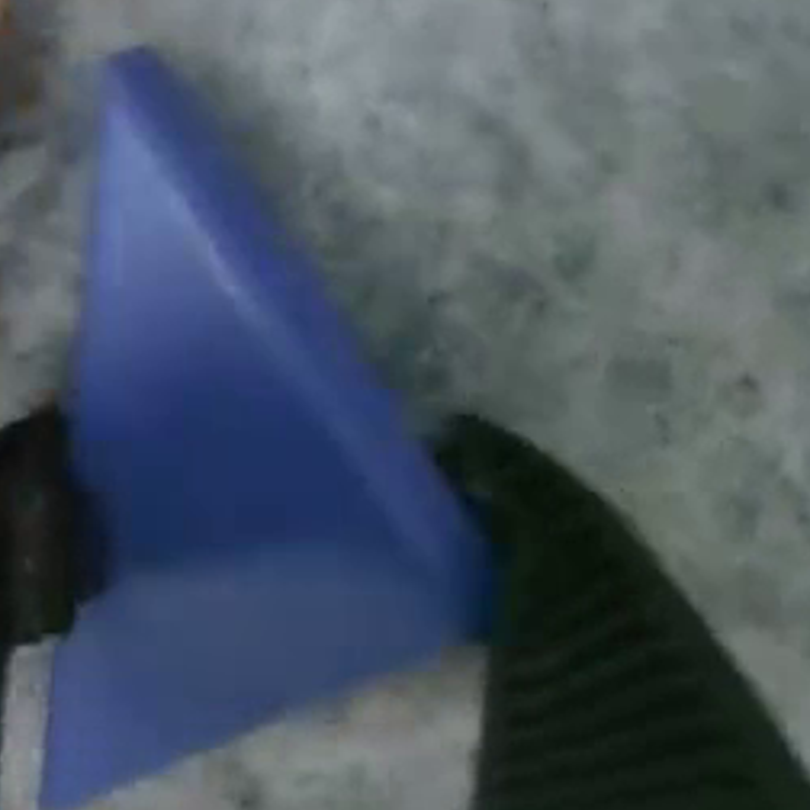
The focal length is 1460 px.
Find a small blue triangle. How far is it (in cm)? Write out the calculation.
Pixel: (287, 554)
Edge pixels: (73, 427), (423, 451)
Apparent span = sqrt((423 - 73)^2 + (451 - 427)^2) = 351 px
Real span ≈ 2.7 cm
Depth = focal length * real span / apparent span = 1460 * 2.7 / 351 = 11.2 cm
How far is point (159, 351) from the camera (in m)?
0.109
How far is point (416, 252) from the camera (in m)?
0.116
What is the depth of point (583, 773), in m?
0.089
